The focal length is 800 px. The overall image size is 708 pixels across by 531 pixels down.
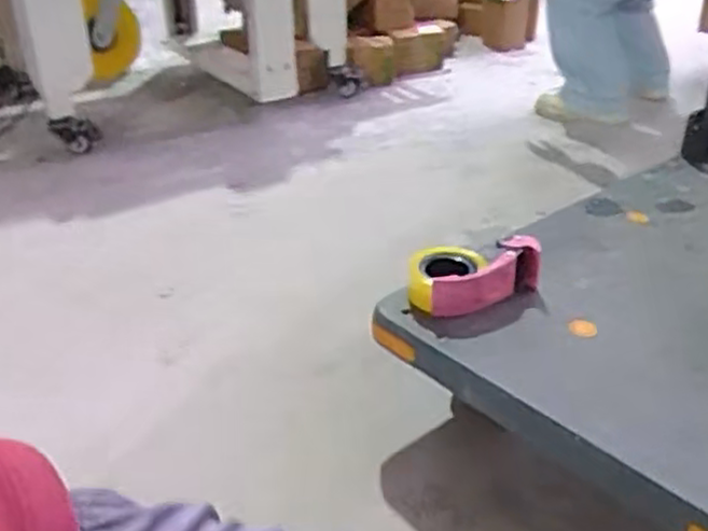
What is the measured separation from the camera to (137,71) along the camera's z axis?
6.968 ft

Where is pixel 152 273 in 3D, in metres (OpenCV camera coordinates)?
(-0.334, 0.012, 1.361)

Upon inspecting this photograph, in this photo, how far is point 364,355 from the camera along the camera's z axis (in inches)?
47.28

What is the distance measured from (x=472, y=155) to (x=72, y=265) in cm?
81.8

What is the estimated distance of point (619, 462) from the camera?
0.74 meters

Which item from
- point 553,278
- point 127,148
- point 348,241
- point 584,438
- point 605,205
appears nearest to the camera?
point 584,438

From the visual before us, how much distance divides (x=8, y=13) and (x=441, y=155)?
95.1cm

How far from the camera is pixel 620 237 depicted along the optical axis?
113.9 centimetres

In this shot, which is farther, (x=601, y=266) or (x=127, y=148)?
(x=127, y=148)

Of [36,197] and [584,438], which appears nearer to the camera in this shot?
[584,438]

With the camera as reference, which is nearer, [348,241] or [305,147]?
[348,241]

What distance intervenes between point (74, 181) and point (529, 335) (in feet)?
3.57

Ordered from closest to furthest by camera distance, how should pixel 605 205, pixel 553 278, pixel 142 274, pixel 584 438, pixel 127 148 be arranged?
1. pixel 584 438
2. pixel 553 278
3. pixel 605 205
4. pixel 142 274
5. pixel 127 148

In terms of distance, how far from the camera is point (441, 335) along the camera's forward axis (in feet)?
3.05

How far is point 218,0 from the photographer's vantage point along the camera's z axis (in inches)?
91.12

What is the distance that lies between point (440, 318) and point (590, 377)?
0.637 feet

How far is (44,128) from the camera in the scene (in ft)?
5.50

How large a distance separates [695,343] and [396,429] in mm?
419

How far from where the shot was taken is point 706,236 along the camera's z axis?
1129 millimetres

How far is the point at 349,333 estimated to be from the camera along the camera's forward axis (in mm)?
1239

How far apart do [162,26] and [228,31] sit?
323 millimetres

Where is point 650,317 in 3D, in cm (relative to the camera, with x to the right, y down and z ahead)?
(37.2, 6.5, 97.3)

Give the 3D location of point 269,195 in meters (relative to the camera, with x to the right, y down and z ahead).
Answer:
(-0.165, -0.139, 1.594)
